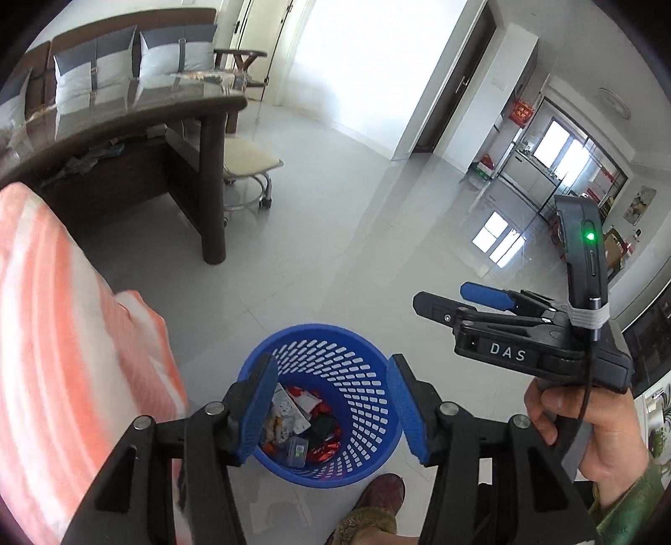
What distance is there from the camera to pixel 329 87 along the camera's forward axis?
70.26 inches

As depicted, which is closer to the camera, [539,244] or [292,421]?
[292,421]

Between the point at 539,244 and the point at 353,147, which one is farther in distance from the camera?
the point at 539,244

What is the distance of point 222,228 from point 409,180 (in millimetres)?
1499

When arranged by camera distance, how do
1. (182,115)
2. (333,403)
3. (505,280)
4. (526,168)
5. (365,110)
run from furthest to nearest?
(526,168)
(365,110)
(505,280)
(333,403)
(182,115)

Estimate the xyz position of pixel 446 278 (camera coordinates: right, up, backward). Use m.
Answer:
(0.511, 0.048, -1.058)

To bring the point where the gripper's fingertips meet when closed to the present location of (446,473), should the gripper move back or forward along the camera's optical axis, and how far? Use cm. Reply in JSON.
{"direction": "back", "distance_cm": 8.2}

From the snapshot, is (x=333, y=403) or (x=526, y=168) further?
(x=526, y=168)

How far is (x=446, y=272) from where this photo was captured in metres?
1.091

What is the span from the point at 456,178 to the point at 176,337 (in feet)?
9.135

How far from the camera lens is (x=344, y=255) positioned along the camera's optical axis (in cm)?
92.7

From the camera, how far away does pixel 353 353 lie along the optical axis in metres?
0.438

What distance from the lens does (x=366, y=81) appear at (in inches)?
61.95

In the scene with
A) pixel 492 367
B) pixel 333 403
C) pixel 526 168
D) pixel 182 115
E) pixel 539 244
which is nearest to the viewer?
pixel 182 115

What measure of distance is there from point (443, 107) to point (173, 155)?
2723 mm

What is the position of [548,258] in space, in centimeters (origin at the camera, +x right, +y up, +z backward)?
(245.0, 35.4, -210.5)

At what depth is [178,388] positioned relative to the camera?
7.89 inches

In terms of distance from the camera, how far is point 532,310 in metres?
0.176

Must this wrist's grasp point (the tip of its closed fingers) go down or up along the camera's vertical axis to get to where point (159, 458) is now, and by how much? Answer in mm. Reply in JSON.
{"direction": "down", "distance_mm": 19}

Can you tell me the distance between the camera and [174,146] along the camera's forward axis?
0.570 m

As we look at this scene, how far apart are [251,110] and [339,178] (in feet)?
4.549

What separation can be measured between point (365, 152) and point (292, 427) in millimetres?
1939

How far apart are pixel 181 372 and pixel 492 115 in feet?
11.152

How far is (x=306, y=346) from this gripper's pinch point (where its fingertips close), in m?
0.320

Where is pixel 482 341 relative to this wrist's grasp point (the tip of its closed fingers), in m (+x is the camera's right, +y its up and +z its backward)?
(0.090, 0.004, -0.001)

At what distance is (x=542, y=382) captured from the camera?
0.131 metres

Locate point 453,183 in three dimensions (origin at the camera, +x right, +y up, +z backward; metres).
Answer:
(1.175, 1.012, -2.115)
